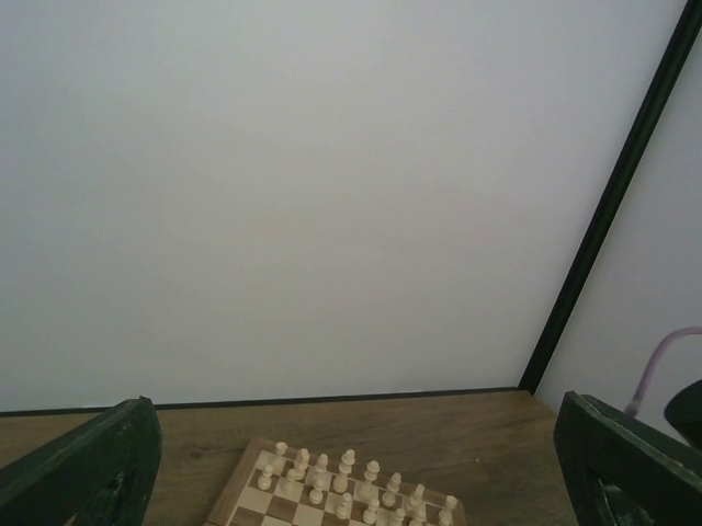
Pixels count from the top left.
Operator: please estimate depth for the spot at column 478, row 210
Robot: It's about 77.4 centimetres away.
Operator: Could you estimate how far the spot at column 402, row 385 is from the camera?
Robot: About 85.6 centimetres.
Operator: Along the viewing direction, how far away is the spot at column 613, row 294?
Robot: Estimated at 88.4 centimetres.
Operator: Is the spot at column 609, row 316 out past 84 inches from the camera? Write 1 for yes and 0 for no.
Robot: 0
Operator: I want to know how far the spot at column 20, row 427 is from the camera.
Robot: 51.1 centimetres, roughly.
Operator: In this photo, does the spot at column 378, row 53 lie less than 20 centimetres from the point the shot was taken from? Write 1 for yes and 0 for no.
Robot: 0
